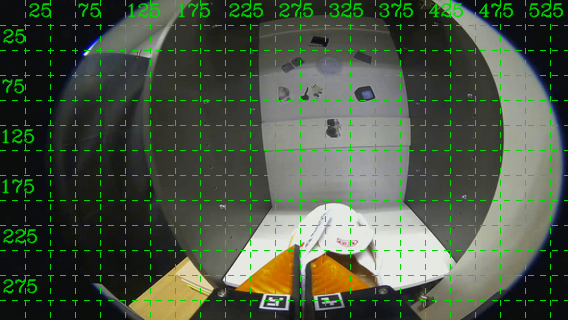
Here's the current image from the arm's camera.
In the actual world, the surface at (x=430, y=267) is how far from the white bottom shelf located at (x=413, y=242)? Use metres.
0.073 m
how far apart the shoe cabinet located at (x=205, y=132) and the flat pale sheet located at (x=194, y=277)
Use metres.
0.483 m
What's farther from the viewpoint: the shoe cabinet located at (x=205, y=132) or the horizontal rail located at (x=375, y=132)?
the horizontal rail
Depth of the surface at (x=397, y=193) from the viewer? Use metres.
0.376 m
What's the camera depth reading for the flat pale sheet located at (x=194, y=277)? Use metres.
0.366 m
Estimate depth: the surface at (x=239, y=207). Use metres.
0.295 m
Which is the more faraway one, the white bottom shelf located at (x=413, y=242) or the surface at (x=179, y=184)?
the white bottom shelf located at (x=413, y=242)
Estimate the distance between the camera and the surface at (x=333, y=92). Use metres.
0.382 m
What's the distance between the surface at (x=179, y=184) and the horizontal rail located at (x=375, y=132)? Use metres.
0.389 m
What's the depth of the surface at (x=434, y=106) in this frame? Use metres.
0.223 m
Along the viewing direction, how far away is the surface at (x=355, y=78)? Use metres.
0.363 m
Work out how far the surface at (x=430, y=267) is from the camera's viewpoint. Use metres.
0.145 m
